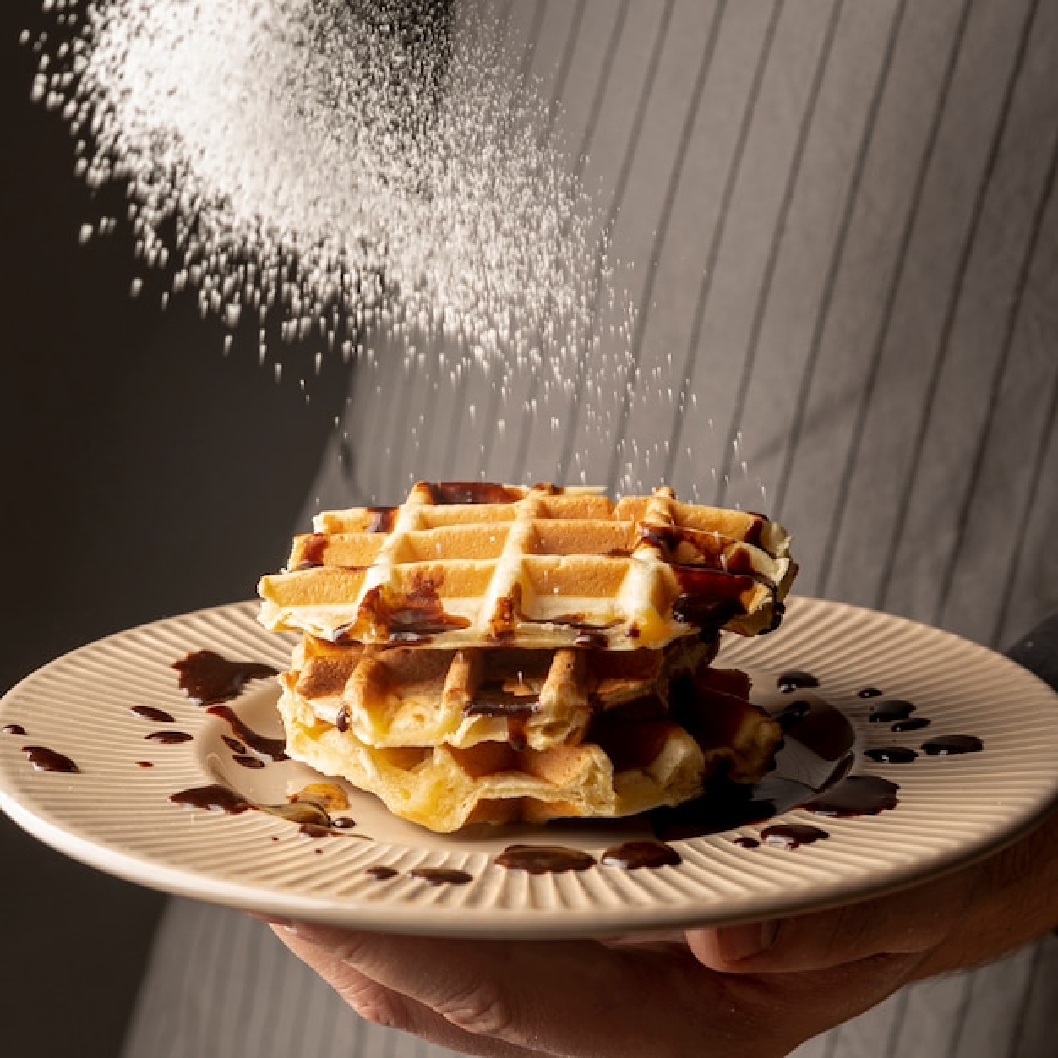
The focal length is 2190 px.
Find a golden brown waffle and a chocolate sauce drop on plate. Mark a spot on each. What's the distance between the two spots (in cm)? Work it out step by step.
Golden brown waffle: at (529, 570), depth ≈ 53.5 cm
Chocolate sauce drop on plate: at (217, 676), depth ≈ 59.1 cm
Offset across the image ≈ 8.9 cm
Depth offset = 59.1 − 53.5 = 5.6 cm
Distance = √(offset across the image² + depth offset²) = √(8.9² + 5.6²) = 10.5 cm
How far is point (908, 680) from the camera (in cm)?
58.2
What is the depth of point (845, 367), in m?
0.77
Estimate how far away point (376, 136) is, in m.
0.77
